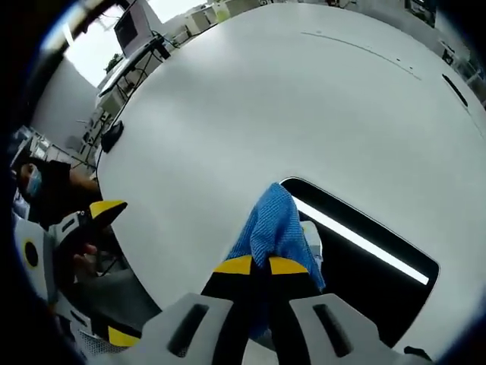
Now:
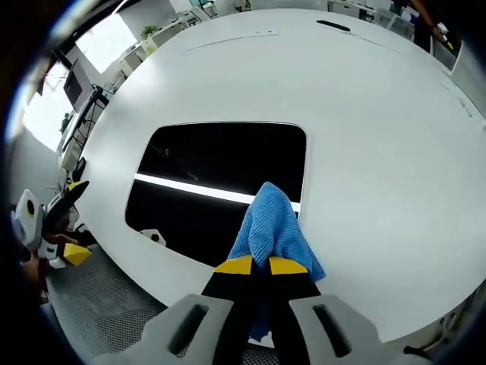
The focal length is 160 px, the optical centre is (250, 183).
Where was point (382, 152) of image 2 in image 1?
out of view
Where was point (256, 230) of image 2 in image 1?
moved
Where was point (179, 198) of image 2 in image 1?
hidden
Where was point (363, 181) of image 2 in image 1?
out of view
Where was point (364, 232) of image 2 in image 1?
out of view
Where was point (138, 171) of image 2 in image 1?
hidden
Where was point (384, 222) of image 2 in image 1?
out of view
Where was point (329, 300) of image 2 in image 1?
on the gripper
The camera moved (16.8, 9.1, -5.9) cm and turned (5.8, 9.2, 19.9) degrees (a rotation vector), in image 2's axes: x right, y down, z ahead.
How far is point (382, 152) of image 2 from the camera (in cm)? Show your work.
Same point in image 1: out of view, so can't triangulate
Depth by eye ≈ 13.7 cm
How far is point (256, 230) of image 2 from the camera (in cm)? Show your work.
Same point in image 1: it moved, so can't triangulate
Depth by eye ≈ 10.0 cm
